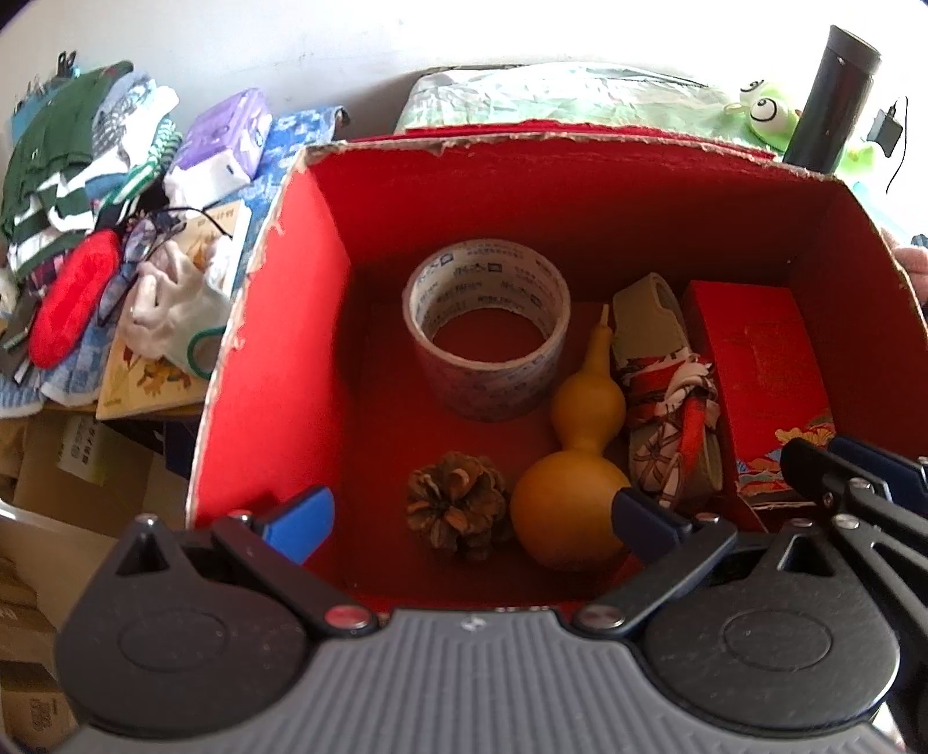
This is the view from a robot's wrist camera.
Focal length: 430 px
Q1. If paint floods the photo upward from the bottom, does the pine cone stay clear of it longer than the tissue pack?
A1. no

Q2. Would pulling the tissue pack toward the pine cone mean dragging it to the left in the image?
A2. no

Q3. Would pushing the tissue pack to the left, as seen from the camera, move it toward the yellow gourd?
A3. no

